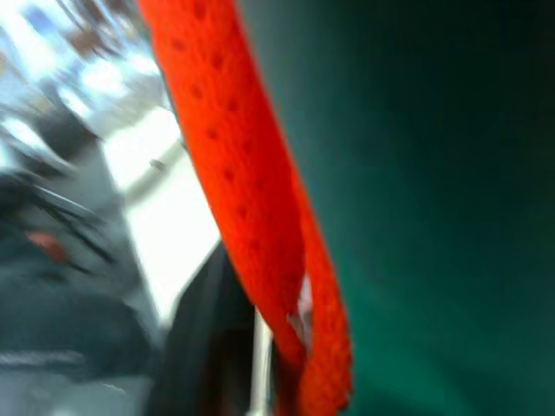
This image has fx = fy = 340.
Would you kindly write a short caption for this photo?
A bright orange strip of fabric-like material hangs beside a dark green surface, with a blurred, cluttered workspace behind it.

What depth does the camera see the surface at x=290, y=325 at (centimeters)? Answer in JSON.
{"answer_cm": 6.3}

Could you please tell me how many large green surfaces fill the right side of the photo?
There is one large green surface on the right side.

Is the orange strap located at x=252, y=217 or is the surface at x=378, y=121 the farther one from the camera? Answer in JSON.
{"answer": "orange strap located at x=252, y=217"}

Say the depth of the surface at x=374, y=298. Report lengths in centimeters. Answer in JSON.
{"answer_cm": 5.9}

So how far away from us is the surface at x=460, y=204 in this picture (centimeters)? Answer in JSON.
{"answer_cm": 4.0}

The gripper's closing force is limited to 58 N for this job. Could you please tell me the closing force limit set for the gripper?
The gripper's closing force is limited to 58 N.

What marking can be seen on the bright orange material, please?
Rows of small dark dots or holes

